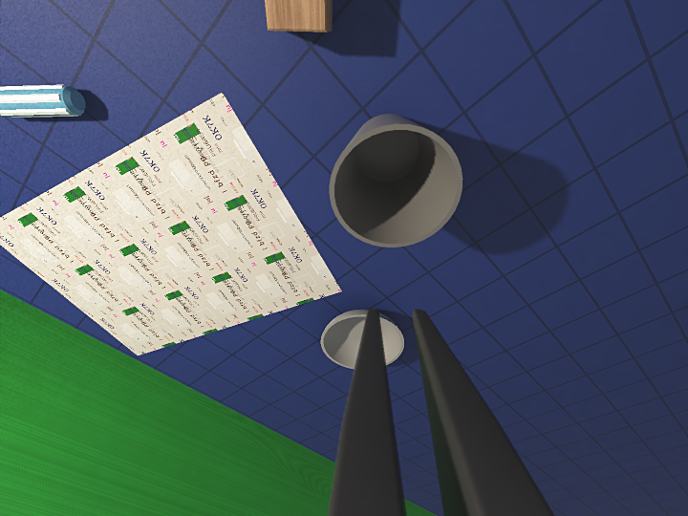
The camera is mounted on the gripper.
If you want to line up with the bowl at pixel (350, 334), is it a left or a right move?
left
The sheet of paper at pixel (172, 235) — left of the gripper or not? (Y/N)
Y
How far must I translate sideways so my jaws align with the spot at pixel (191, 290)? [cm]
18.7cm left
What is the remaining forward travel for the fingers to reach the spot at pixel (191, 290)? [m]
around 0.190m
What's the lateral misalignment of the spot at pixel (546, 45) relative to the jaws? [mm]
112mm right
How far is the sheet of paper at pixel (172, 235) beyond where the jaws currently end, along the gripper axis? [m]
around 0.189m
